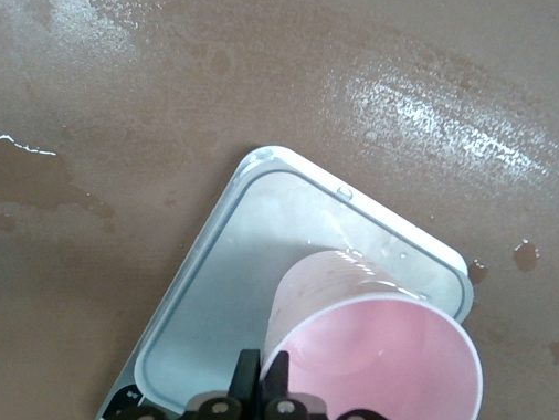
1. I'd like the distance from the camera to the scale at column 210, row 292. A rough figure will do. Tell me briefly.
Maybe 21 cm.
2. How far into the scene is the cup at column 376, row 364, counting from the camera? A rough figure will do. Answer in a sentence.
The cup at column 376, row 364 sits about 20 cm away.
3. For point column 106, row 376 and point column 276, row 222, how much farther from the camera is the first? A rough figure will do. Tell me briefly.
5 cm behind.
4. closer one? point column 25, row 147 / point column 438, row 386
Answer in a sentence.
The closer one is point column 438, row 386.
5. Point column 438, row 401: more than 7 cm from the lens or not? Yes or no?
Yes.
